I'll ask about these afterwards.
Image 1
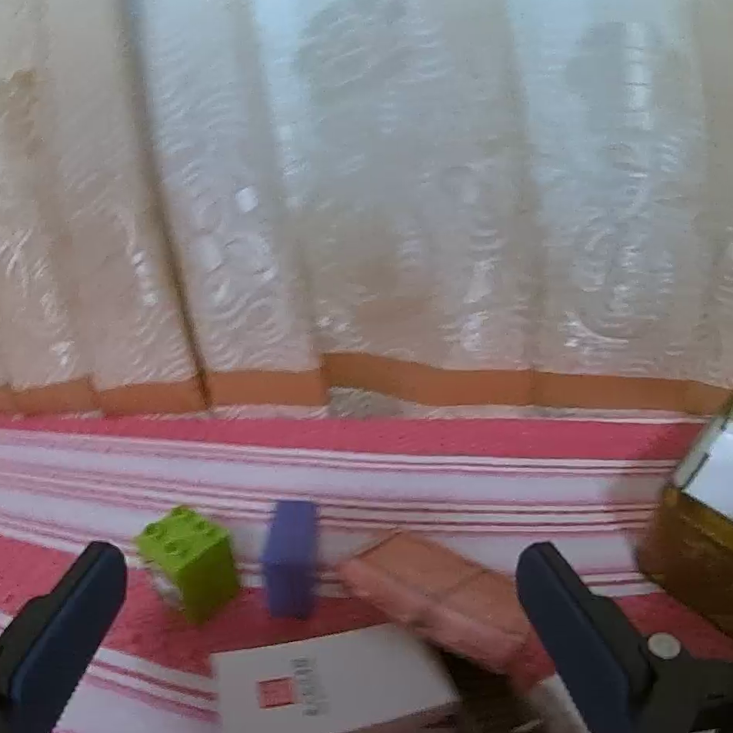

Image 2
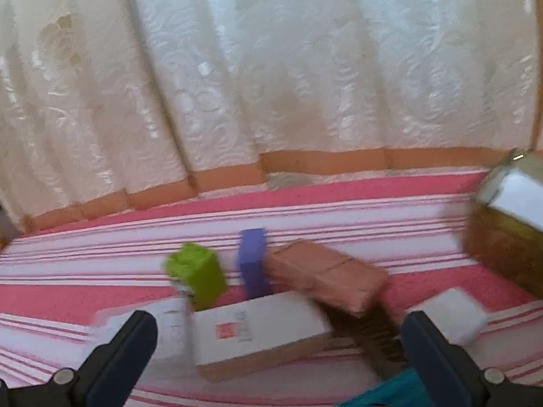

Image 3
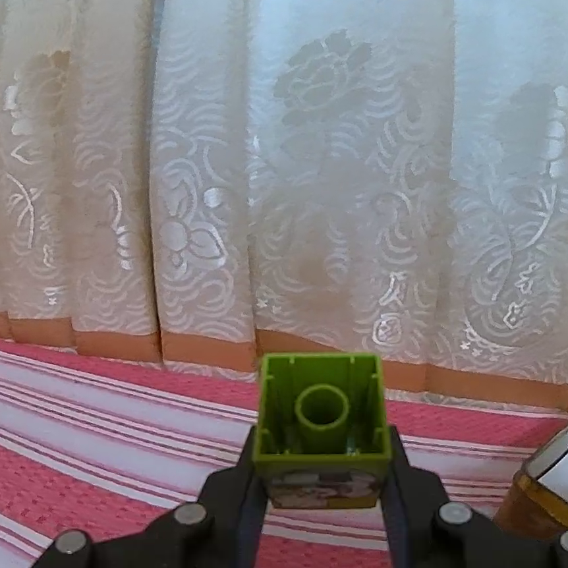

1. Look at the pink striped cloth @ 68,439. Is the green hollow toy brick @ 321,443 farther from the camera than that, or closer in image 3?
closer
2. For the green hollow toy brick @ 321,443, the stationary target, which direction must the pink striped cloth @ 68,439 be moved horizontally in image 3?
right
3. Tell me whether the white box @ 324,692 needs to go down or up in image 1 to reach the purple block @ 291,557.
up
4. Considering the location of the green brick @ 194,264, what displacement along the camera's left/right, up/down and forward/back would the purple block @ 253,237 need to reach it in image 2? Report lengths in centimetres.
left by 4, then down by 2, then back by 2
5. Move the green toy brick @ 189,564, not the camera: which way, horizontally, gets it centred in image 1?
right
